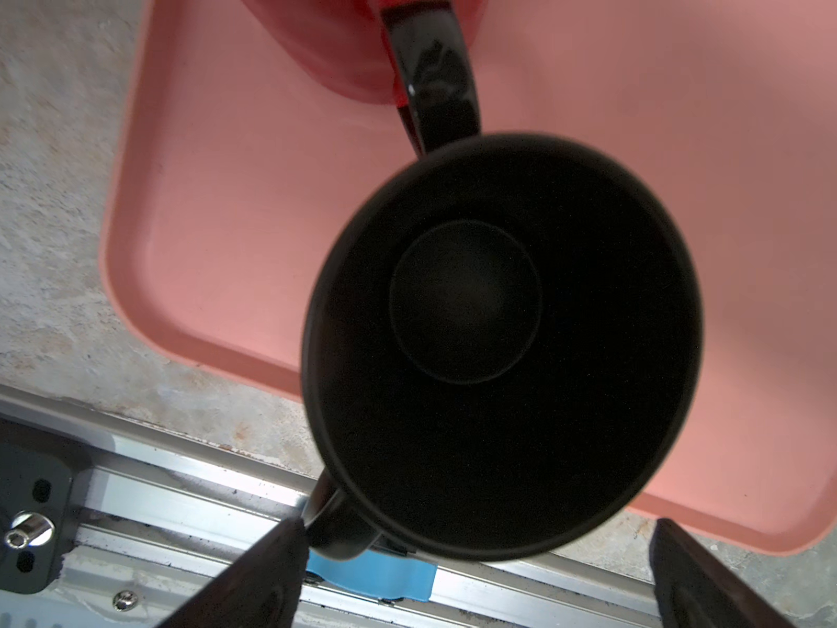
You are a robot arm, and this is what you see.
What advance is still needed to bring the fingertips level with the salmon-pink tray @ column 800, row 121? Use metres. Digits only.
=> 0.123
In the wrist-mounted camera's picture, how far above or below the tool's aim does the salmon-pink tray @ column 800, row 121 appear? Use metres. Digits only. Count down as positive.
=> -0.098
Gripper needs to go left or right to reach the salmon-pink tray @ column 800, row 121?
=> right
